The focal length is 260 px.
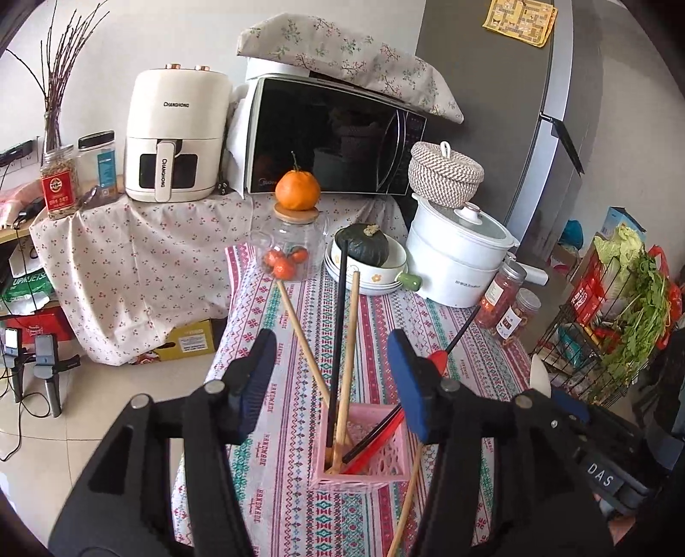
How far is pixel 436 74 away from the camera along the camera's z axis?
0.50 meters

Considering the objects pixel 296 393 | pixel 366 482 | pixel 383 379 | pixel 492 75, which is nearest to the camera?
pixel 366 482

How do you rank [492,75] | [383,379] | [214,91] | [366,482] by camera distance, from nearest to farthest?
1. [366,482]
2. [383,379]
3. [214,91]
4. [492,75]

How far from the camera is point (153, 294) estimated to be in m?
0.53

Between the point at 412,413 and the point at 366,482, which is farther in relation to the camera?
the point at 366,482

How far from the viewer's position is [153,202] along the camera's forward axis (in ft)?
1.51

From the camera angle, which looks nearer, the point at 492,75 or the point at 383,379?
the point at 383,379

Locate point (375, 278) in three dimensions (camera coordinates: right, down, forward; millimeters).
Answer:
(80, 16, 464)

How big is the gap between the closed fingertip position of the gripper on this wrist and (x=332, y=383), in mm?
77

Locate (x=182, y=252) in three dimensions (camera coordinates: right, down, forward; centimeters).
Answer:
(-34.0, -3.8, 53.4)

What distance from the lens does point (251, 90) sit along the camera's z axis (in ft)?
1.34

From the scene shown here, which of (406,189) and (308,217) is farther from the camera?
(406,189)

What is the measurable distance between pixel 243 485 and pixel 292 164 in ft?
1.79

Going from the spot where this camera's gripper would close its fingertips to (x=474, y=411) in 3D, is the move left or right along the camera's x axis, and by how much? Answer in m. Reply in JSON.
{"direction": "right", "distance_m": 0.042}

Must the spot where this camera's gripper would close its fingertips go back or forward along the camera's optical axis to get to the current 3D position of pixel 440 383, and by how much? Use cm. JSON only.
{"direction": "back", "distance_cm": 5.4}

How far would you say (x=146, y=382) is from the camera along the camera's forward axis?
20.36 inches

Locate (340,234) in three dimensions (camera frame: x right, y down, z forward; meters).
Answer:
(0.018, -0.067, 0.497)

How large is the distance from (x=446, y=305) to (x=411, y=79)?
0.52 meters

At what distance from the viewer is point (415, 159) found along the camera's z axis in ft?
1.61

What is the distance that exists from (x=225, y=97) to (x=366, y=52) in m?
0.31

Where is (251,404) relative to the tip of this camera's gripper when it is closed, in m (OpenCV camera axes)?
(-0.025, 0.009, -0.056)

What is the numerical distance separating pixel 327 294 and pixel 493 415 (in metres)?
0.43

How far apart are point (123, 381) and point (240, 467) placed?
53.9 centimetres

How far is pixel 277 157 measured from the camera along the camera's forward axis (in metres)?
0.49

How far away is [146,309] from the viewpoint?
0.50 m

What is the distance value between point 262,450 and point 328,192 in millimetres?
538

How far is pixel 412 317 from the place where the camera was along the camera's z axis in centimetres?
47.6
